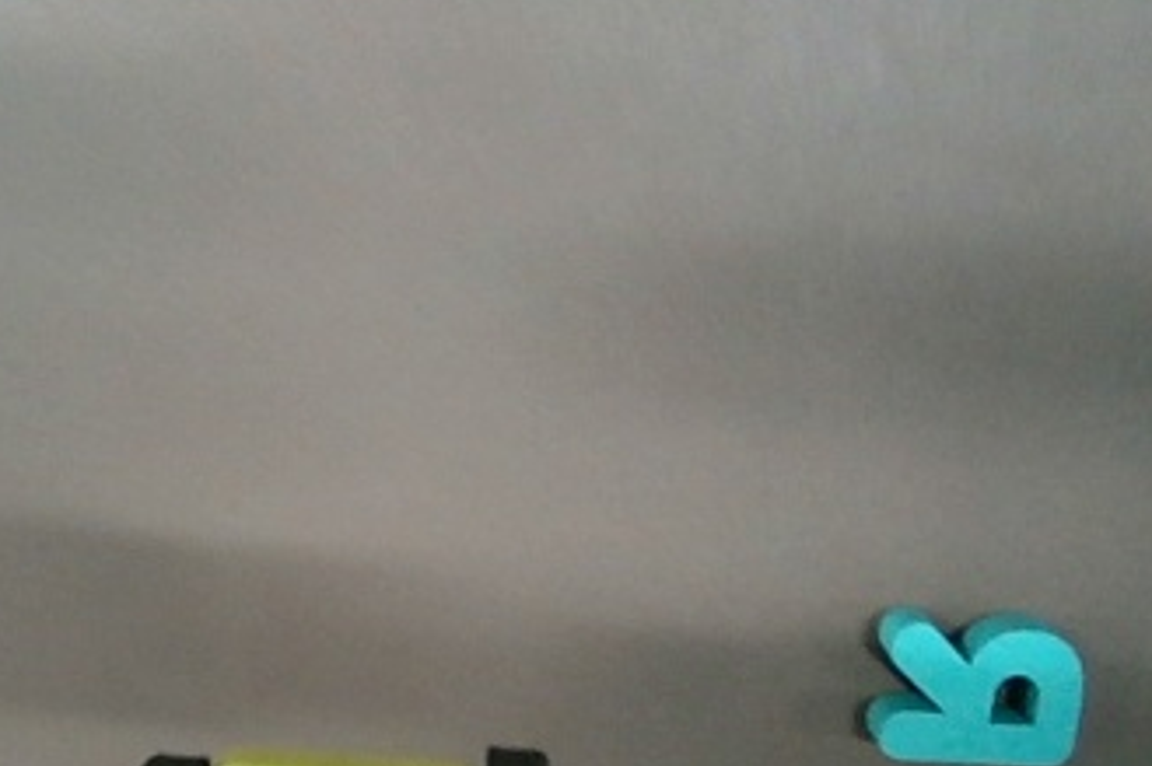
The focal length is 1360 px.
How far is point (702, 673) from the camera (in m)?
0.23
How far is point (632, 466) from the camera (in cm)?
22.8
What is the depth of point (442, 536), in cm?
23.0
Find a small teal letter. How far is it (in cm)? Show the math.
Pixel: (982, 687)
Edges: (971, 764), (980, 621)
Size in pixels = √((980 - 971)² + (764 - 621)²) = 143 px
Physical size ≈ 2.4 cm
Depth = focal length · physical size / size in pixels = 1360 · 2.4 / 143 = 22.8 cm
